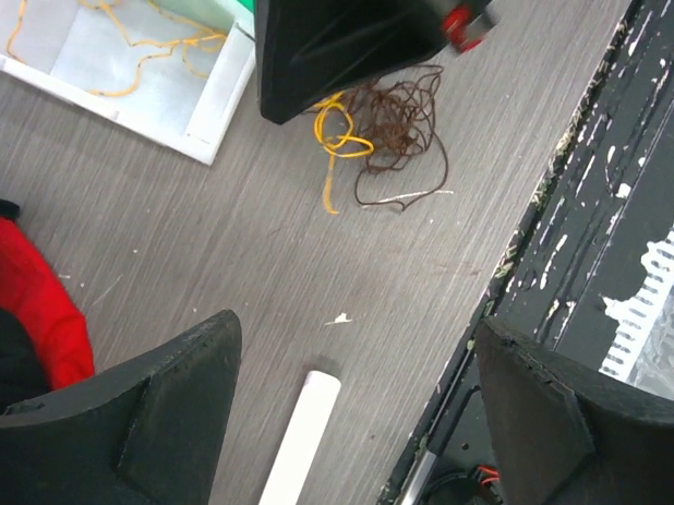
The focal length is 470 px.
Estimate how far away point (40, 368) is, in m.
0.380
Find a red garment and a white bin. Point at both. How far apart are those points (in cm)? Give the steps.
Red garment: at (25, 291), depth ≈ 39.7 cm
White bin: at (70, 46), depth ≈ 40.2 cm
Difference in the image plane ≈ 21.4 cm
Depth difference = 40.2 - 39.7 = 0.5 cm
Straight-line distance = sqrt(difference in the image plane^2 + depth difference^2) = sqrt(21.4^2 + 0.5^2) = 21.4 cm
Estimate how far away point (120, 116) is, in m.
0.329
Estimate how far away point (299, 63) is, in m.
0.171
